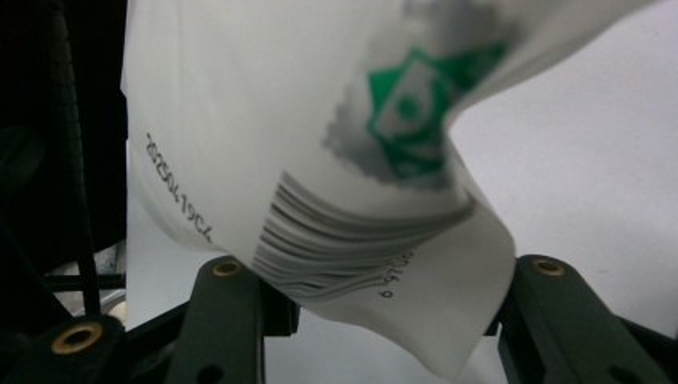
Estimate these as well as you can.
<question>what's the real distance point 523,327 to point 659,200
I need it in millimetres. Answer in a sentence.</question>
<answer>Measured in 3D, the distance from point 523,327 to point 659,200 is 115 millimetres.</answer>
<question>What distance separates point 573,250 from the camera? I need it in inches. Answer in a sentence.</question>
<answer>The z-distance from the camera to point 573,250 is 5.3 inches.</answer>
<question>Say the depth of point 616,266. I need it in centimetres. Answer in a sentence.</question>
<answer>The camera is separated from point 616,266 by 12.4 centimetres.</answer>
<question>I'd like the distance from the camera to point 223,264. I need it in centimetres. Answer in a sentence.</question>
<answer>The camera sees point 223,264 at a depth of 7.6 centimetres.</answer>
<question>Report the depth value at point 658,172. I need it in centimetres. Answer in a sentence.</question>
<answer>The distance between the lens and point 658,172 is 14.3 centimetres.</answer>
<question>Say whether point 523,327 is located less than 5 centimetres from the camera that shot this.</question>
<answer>No.</answer>
